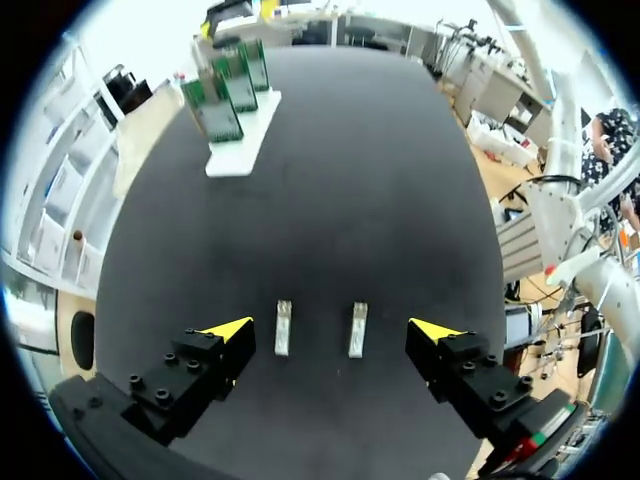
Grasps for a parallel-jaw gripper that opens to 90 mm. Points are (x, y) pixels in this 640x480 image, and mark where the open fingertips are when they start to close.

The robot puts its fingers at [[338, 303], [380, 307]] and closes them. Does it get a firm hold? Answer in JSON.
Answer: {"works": true}

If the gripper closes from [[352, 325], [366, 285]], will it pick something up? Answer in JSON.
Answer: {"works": false, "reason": "finger_hits_object"}

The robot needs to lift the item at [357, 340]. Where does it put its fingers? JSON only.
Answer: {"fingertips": [[340, 328], [373, 330]]}

